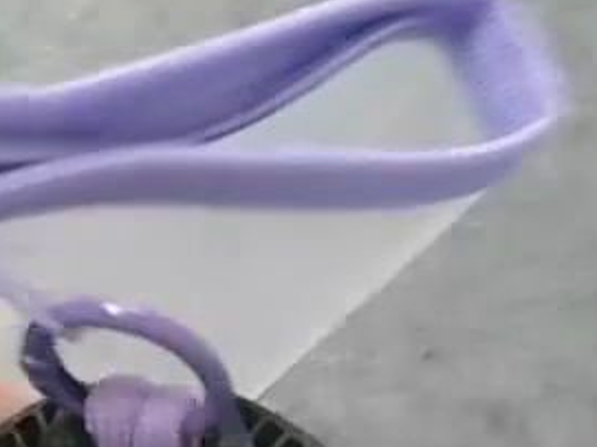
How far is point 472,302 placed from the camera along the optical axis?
0.39 meters

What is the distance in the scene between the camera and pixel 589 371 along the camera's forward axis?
385mm

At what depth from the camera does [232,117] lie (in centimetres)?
12.0

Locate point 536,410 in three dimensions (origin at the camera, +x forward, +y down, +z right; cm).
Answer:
(36.8, 6.8, 8.6)

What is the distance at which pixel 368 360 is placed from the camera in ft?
1.19

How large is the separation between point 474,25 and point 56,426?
0.08 m

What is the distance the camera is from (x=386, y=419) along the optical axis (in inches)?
13.73

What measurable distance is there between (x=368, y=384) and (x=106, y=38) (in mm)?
185

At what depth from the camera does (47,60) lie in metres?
0.40

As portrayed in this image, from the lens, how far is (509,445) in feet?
1.17

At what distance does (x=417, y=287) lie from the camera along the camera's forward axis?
0.39 metres

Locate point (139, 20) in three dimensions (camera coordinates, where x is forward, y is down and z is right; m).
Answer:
(0.431, -0.089, -0.069)

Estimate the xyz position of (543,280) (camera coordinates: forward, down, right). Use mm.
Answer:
(405, 23, 97)

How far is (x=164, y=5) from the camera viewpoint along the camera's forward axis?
44.1 cm
